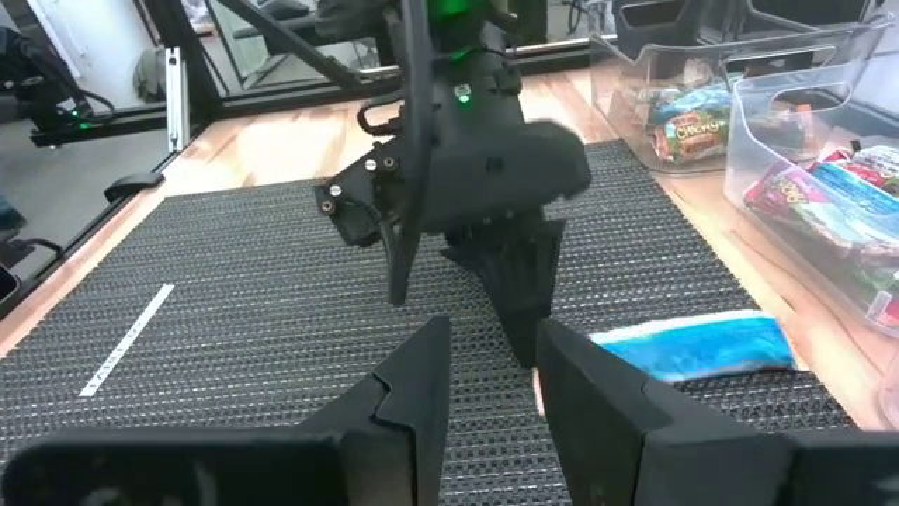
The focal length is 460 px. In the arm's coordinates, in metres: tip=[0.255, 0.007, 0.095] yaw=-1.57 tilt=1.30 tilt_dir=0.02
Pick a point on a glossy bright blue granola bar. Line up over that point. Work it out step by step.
Glossy bright blue granola bar: pixel (691, 346)
Spot straight below the gripper: below the image
Error right in the image: about 0.095 m
Error up in the image: about 0.073 m
Image right, in the arm's axes = (cos(yaw), sin(yaw)) = (cos(-1.57), sin(-1.57)) = (0.001, -1.000)
Image up, in the arm's axes = (-sin(yaw), cos(yaw)) = (1.000, 0.001)
Move = error right * image right + error up * image up = 0.095 * (0.001, -1.000) + 0.073 * (1.000, 0.001) = (0.073, -0.095) m
New position = tip + move = (0.255, 0.007) + (0.073, -0.095) = (0.328, -0.088) m
Length of the move = sqrt(0.073^2 + (-0.095)^2) = 0.120 m
Lined up before moving (within 0.02 m)? 0.120 >= 0.02, so no
